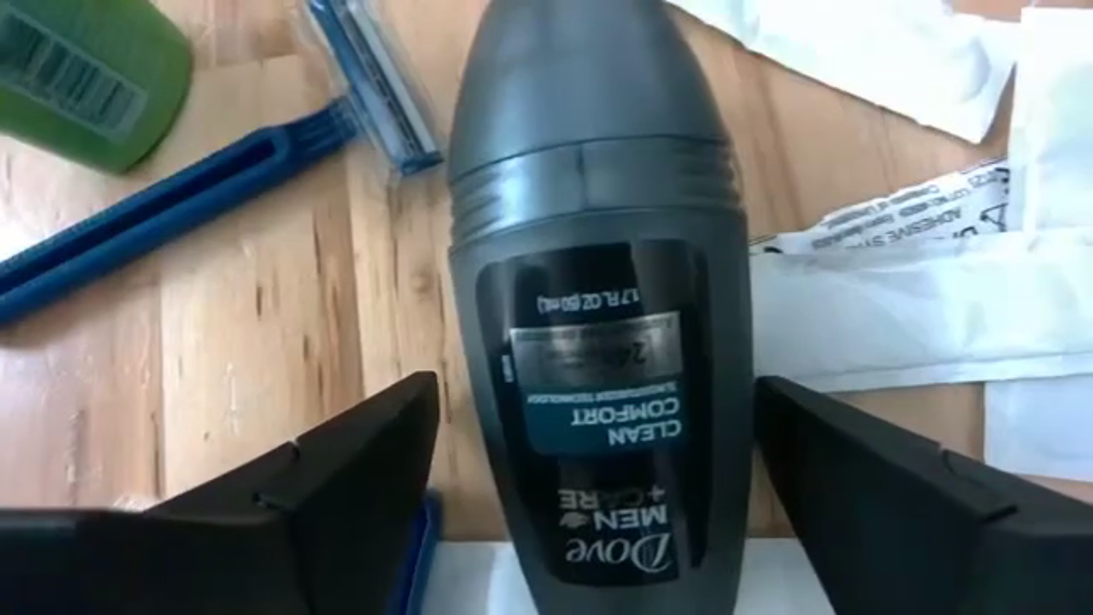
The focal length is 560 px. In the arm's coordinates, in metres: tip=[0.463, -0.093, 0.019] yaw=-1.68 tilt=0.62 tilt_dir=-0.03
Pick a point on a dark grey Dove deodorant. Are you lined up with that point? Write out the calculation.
Dark grey Dove deodorant: at (598, 325)
Spot straight below the gripper: (601, 408)
Gap right in the picture ~ -0.001 m
Gap up in the picture ~ 0.008 m
Picture right, in the arm's axes = (cos(yaw), sin(yaw)) = (cos(-1.68), sin(-1.68)) = (-0.109, -0.994)
Picture up, in the arm's axes = (-sin(yaw), cos(yaw)) = (0.994, -0.109)
Move = gap right * picture right + gap up * picture up = -0.001 * (-0.109, -0.994) + 0.008 * (0.994, -0.109) = (0.008, 0.000) m
Target = tip + move = (0.463, -0.093) + (0.008, 0.000) = (0.471, -0.093) m
Distance to move = sqrt(0.008**2 + 0.000**2) = 0.008 m
Lined up (within 0.02 m)? 0.008 < 0.02, so yes
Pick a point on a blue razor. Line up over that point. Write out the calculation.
Blue razor: at (188, 197)
Spot straight below the gripper: (601, 408)
Gap right in the picture ~ -0.085 m
Gap up in the picture ~ 0.044 m
Picture right, in the arm's axes = (cos(yaw), sin(yaw)) = (cos(-1.68), sin(-1.68)) = (-0.109, -0.994)
Picture up, in the arm's axes = (-sin(yaw), cos(yaw)) = (0.994, -0.109)
Move = gap right * picture right + gap up * picture up = -0.085 * (-0.109, -0.994) + 0.044 * (0.994, -0.109) = (0.053, 0.080) m
Target = tip + move = (0.463, -0.093) + (0.053, 0.080) = (0.516, -0.013) m
Distance to move = sqrt(0.053**2 + 0.080**2) = 0.096 m
Lined up before moving (within 0.02 m)? 0.096 >= 0.02, so no
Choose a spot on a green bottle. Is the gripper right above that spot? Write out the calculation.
Green bottle: at (86, 69)
Spot straight below the gripper: (601, 408)
Gap right in the picture ~ -0.097 m
Gap up in the picture ~ 0.063 m
Picture right, in the arm's axes = (cos(yaw), sin(yaw)) = (cos(-1.68), sin(-1.68)) = (-0.109, -0.994)
Picture up, in the arm's axes = (-sin(yaw), cos(yaw)) = (0.994, -0.109)
Move = gap right * picture right + gap up * picture up = -0.097 * (-0.109, -0.994) + 0.063 * (0.994, -0.109) = (0.073, 0.090) m
Target = tip + move = (0.463, -0.093) + (0.073, 0.090) = (0.536, -0.003) m
Distance to move = sqrt(0.073**2 + 0.090**2) = 0.116 m
Lined up (within 0.02 m)? 0.116 >= 0.02, so no
